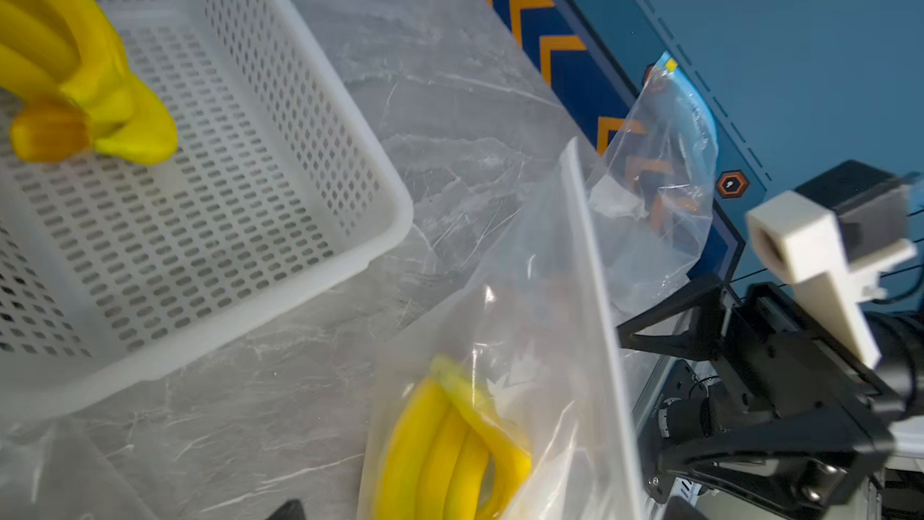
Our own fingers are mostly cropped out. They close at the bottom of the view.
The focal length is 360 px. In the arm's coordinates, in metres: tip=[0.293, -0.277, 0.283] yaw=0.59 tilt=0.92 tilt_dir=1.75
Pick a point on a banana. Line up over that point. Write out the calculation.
Banana: at (142, 143)
Going straight down, the gripper lands at: (347, 474)
Error right in the image ~ -0.177 m
Error up in the image ~ 0.217 m
Image right, in the arm's axes = (cos(yaw), sin(yaw)) = (cos(0.59), sin(0.59)) = (0.831, 0.556)
Image up, in the arm's axes = (-sin(yaw), cos(yaw)) = (-0.556, 0.831)
Move = error right * image right + error up * image up = -0.177 * (0.831, 0.556) + 0.217 * (-0.556, 0.831) = (-0.268, 0.082) m
New position = tip + move = (0.293, -0.277) + (-0.268, 0.082) = (0.025, -0.195) m
Distance to move = sqrt((-0.268)**2 + 0.082**2) = 0.280 m
Lined up before the move (within 0.02 m)? 0.280 >= 0.02, so no
